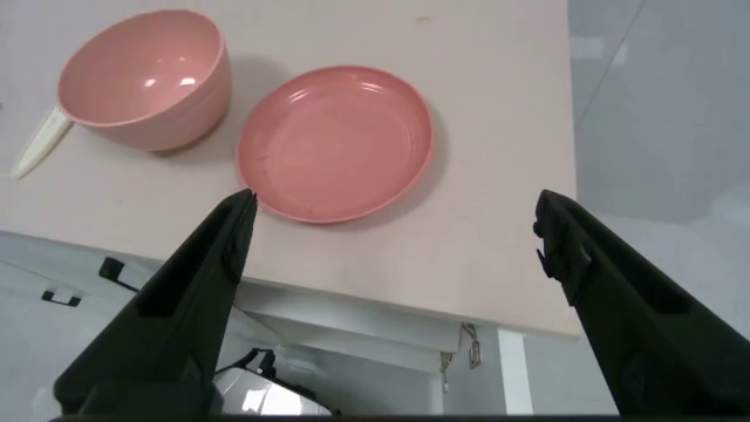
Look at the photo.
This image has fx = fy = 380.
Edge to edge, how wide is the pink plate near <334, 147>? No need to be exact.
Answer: 17 cm.
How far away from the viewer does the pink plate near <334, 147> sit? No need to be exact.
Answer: 34 cm.
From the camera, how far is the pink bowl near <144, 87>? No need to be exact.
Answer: 37 cm.
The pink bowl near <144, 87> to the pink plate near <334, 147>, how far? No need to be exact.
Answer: 21 cm.
